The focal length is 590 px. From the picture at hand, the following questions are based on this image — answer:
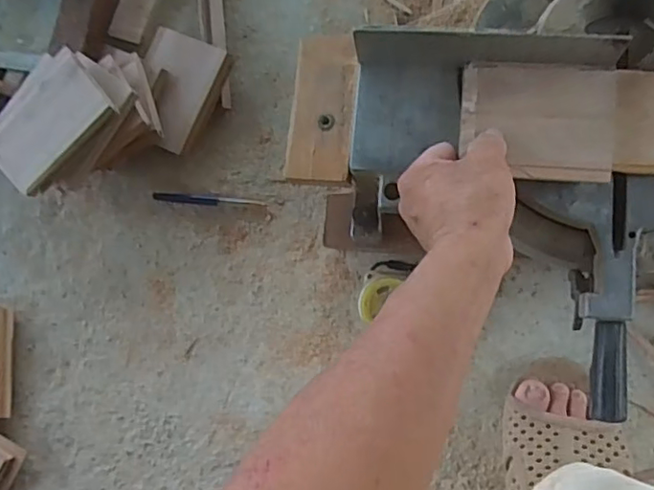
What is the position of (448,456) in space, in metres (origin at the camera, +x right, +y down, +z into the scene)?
(0.119, 0.207, 0.572)

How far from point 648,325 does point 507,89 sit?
0.889 ft

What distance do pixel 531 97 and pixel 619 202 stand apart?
0.367 ft

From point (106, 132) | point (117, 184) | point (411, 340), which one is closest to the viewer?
point (411, 340)

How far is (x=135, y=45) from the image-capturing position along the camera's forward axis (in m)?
0.671

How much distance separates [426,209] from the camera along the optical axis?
1.371 feet

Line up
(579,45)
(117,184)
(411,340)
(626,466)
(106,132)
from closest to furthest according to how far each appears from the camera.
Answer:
(411,340)
(579,45)
(626,466)
(106,132)
(117,184)

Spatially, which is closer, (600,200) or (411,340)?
(411,340)

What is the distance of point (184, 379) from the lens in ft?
2.066

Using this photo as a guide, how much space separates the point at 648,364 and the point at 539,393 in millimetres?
116

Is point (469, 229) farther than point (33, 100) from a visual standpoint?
No

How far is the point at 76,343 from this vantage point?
653 mm

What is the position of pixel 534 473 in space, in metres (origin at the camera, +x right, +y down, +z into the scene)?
(0.179, 0.197, 0.499)

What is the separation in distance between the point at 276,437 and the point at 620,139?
364 mm

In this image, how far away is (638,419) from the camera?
54.6cm

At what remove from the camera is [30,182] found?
617mm

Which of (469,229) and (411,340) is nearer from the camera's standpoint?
(411,340)

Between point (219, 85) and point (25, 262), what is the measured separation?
0.288 meters

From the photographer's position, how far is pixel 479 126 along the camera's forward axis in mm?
474

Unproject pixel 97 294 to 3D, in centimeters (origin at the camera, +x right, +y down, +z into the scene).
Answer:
(-24.5, 5.3, 65.5)

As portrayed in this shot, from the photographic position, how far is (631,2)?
47.2cm

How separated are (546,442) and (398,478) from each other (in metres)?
0.276

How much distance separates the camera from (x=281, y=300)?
61.9cm
